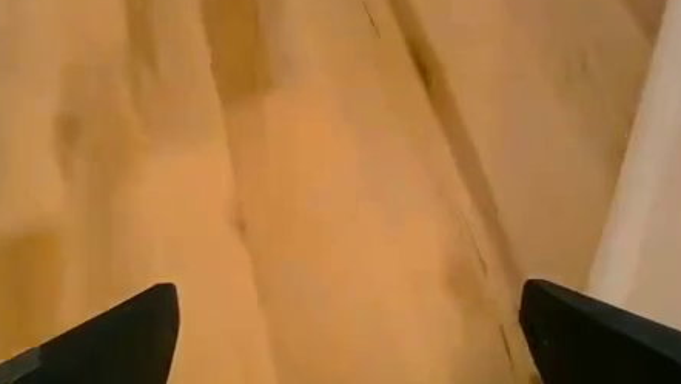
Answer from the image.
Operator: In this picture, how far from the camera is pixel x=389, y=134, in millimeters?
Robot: 209 millimeters.
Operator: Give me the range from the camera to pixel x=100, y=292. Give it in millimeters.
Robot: 201 millimeters.
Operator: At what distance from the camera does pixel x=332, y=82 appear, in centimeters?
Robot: 22.6 centimeters.
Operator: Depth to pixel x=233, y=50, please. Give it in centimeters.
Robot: 24.6 centimeters.
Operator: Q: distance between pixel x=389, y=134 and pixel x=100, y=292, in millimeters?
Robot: 138 millimeters.
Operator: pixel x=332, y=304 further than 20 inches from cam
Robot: No.
